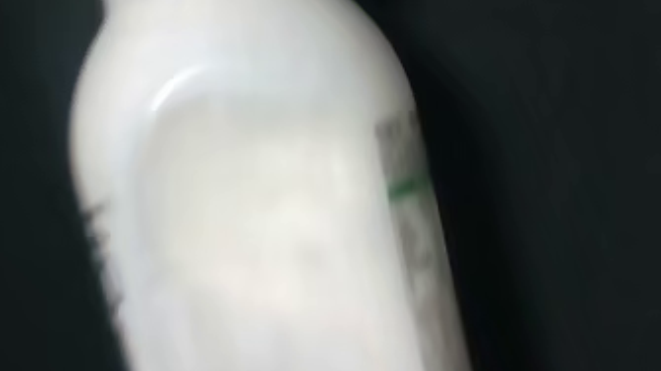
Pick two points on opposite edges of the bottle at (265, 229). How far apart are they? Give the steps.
True size ≈ 4.9 cm
Edge pixels: (100, 267), (433, 192)
Apparent size = √((433 − 100)² + (267 − 192)²) = 341 px
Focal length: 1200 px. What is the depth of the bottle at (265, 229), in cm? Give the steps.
Depth = focal length × true size ÷ apparent size = 1200 × 4.9 ÷ 341 = 17.2 cm
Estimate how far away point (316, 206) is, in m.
0.16
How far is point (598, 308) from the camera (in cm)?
20.7
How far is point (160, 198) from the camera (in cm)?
16.2
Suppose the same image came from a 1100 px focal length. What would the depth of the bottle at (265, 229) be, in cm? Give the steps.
Depth = focal length × true size ÷ apparent size = 1100 × 4.9 ÷ 341 = 15.8 cm
